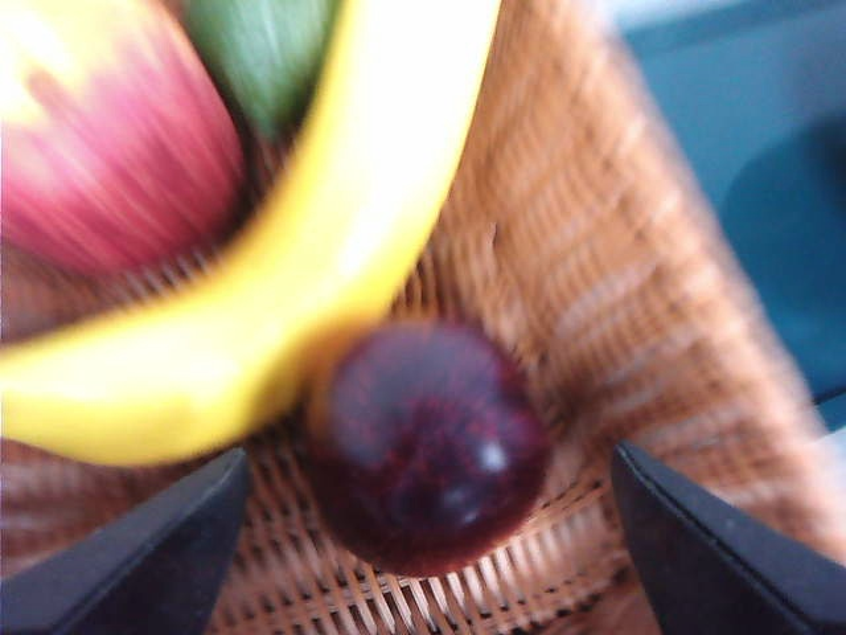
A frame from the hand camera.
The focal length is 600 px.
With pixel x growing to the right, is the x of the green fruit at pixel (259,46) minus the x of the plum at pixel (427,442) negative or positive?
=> negative
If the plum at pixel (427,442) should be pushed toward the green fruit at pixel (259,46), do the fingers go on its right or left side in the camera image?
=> right
